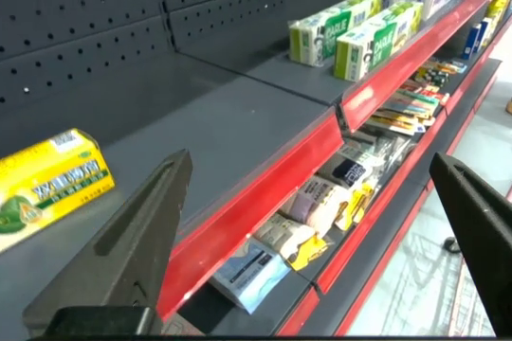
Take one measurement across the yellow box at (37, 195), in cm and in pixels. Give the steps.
Real size ~ 5.8 cm
Endpoints: (14, 154), (53, 222)
Size in the image = sqrt((53 - 14)**2 + (222 - 154)**2) = 78 px
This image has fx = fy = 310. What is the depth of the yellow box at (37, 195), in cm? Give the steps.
Depth = focal length * real size / size in the image = 310 * 5.8 / 78 = 23.1 cm
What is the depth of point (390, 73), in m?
0.439
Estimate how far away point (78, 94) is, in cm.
41.1
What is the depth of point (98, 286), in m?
0.074
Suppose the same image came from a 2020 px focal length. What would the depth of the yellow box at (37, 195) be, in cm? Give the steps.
Depth = focal length * real size / size in the image = 2020 * 5.8 / 78 = 150.2 cm
